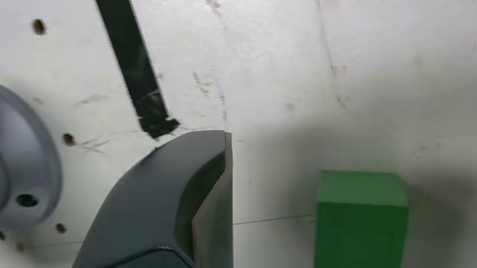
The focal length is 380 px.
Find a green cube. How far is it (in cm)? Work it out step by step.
Location: (361, 204)
Opposite edges: (316, 222), (406, 227)
Span in pixels = √((406 − 316)² + (227 − 222)²) = 90 px
True span ≈ 3.9 cm
Distance from the camera = focal length × true span / span in pixels = 380 × 3.9 / 90 = 16.5 cm
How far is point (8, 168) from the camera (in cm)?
24.7
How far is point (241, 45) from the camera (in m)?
0.196
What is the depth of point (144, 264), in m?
0.073
